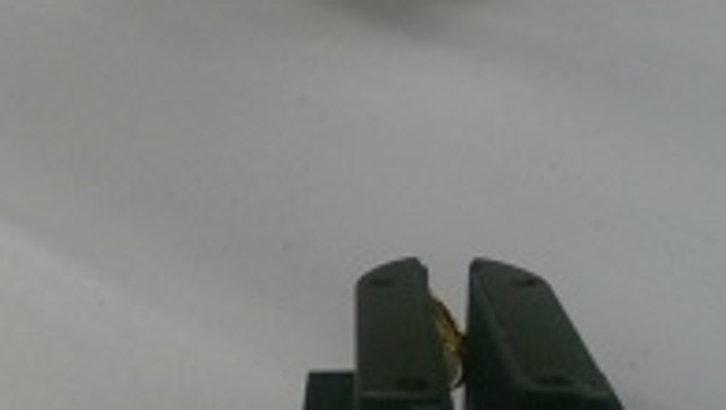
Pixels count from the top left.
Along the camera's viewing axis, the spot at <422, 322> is 86 millimeters out.
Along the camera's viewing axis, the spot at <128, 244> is 158 millimeters out.
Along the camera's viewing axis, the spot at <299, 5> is 204 millimeters out.
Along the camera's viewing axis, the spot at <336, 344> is 144 millimeters out.
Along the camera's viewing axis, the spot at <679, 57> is 193 millimeters out.
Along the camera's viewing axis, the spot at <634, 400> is 138 millimeters out.
